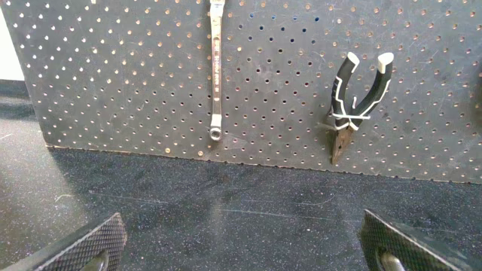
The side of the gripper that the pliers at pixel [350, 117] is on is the right.
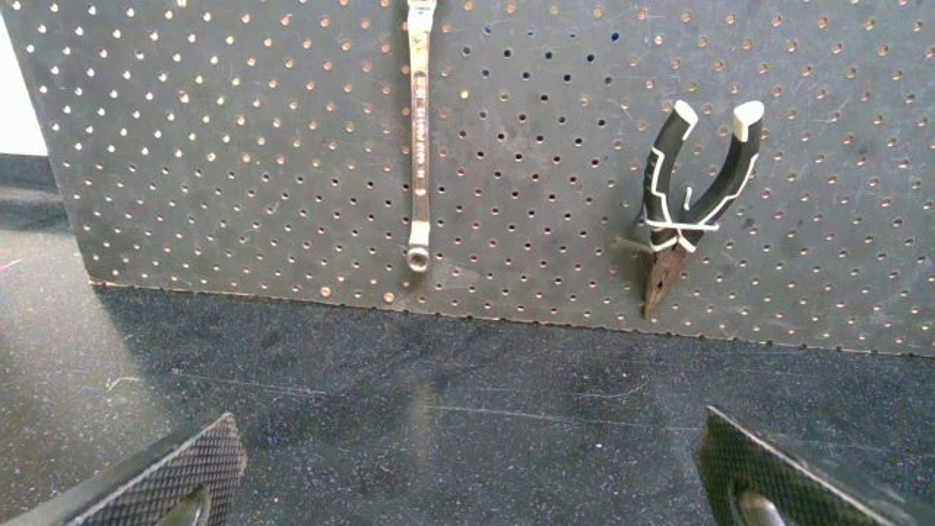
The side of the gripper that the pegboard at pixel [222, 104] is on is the left.
